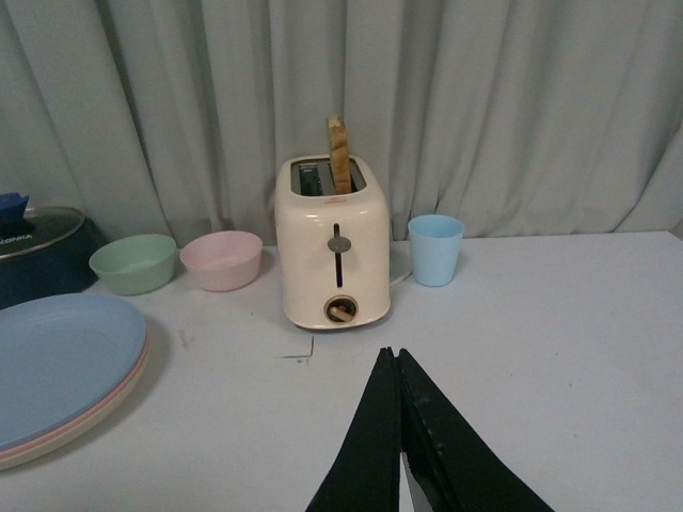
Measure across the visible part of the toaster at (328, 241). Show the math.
True size ≈ 12.5 cm
Opposite edges: (278, 242), (389, 241)
Apparent size = √((389 - 278)² + (242 - 241)²) = 111 px
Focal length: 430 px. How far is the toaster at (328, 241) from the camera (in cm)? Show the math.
Distance = focal length · true size / apparent size = 430 · 12.5 / 111 = 48.4 cm
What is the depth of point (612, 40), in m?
0.547
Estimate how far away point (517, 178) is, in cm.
66.1
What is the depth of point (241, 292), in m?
0.601
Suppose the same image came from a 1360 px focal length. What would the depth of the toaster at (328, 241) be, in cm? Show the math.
Distance = focal length · true size / apparent size = 1360 · 12.5 / 111 = 153.2 cm
